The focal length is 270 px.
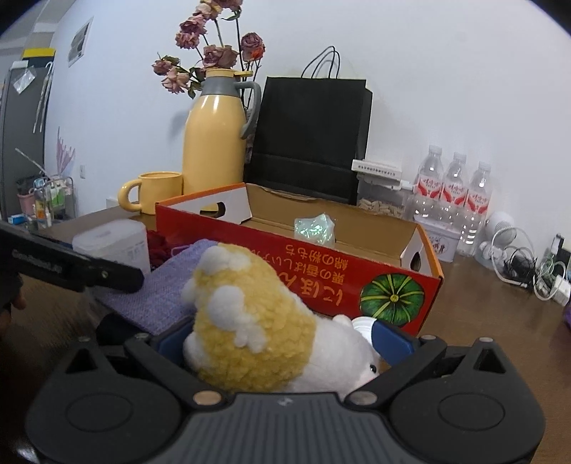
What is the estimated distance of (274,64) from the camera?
60.9 cm

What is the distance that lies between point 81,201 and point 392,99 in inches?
70.64

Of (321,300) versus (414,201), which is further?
(414,201)

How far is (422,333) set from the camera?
247 mm

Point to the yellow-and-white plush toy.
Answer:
(250,321)

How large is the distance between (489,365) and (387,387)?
4.4 cm

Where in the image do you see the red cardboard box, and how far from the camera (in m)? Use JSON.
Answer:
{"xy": [321, 275], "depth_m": 0.245}

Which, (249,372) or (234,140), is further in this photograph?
(234,140)

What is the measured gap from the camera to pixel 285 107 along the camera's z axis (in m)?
0.55

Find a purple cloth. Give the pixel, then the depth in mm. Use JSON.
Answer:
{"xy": [161, 296], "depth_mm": 173}

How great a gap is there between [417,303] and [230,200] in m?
0.34

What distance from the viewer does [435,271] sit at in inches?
8.75

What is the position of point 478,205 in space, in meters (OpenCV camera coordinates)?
(0.429, -0.115, 0.470)

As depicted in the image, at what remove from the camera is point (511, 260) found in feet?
1.54

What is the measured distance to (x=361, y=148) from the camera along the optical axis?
0.54 m

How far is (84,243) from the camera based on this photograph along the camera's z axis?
156 mm

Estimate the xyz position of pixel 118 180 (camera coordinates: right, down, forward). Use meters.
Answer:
(-0.816, -0.374, 1.063)

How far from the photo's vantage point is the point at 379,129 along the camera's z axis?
56.7 cm

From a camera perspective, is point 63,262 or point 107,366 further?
point 63,262

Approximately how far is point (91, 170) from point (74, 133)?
0.44 meters
